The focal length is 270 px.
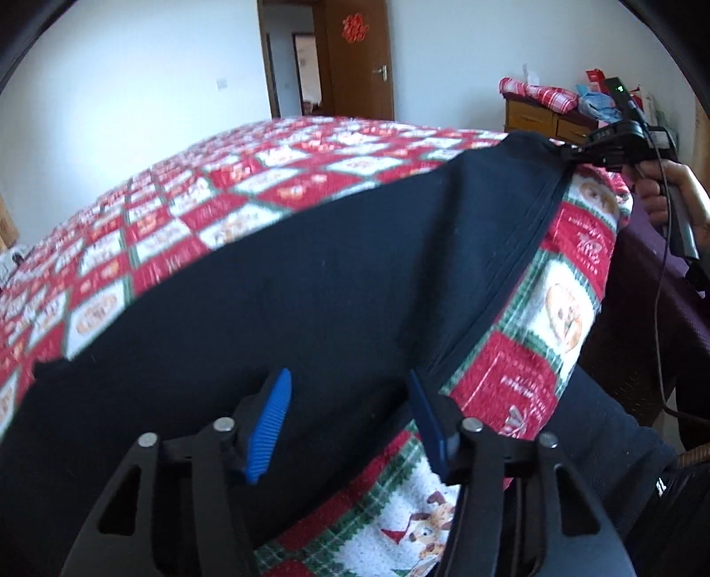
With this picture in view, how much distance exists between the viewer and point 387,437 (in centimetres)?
11.2

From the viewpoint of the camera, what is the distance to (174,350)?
0.120m

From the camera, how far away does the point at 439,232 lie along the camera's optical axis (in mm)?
179

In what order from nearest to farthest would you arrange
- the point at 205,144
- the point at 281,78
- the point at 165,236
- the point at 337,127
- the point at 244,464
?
the point at 244,464 < the point at 165,236 < the point at 337,127 < the point at 205,144 < the point at 281,78

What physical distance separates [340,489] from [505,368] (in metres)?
0.112

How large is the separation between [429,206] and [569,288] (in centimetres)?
13.1

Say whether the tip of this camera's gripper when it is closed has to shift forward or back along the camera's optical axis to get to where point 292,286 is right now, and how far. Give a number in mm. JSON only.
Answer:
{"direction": "forward", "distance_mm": 22}

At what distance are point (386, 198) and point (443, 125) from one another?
2.318m

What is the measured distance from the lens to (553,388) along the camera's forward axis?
0.433 feet

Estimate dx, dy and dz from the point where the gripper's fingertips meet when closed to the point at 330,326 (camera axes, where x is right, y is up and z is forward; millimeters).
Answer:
(-8, 23, 11)

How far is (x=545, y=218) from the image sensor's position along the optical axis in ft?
0.625

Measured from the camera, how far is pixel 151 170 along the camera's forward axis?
0.816m

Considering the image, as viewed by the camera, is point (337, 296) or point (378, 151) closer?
point (337, 296)

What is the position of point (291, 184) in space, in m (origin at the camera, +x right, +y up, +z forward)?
(-0.069, 0.146, 0.310)

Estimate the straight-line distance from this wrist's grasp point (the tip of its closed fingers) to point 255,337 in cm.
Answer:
5.0

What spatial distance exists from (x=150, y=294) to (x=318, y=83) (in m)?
4.626

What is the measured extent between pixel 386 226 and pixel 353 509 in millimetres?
172

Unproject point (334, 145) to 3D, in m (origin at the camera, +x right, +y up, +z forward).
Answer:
(-0.026, 0.324, 0.494)

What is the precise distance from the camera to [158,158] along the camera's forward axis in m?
1.554

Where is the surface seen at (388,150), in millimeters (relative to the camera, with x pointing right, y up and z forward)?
(68, 245, 386)

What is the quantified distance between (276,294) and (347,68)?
2988mm

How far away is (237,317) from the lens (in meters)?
0.137

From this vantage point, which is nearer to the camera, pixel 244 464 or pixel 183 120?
pixel 244 464

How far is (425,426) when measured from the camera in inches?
3.25

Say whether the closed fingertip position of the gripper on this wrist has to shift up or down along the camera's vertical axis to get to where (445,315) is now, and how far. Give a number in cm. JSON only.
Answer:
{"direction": "up", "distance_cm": 2.8}

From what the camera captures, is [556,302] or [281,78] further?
[281,78]

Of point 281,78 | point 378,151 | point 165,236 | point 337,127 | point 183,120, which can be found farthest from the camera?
point 281,78
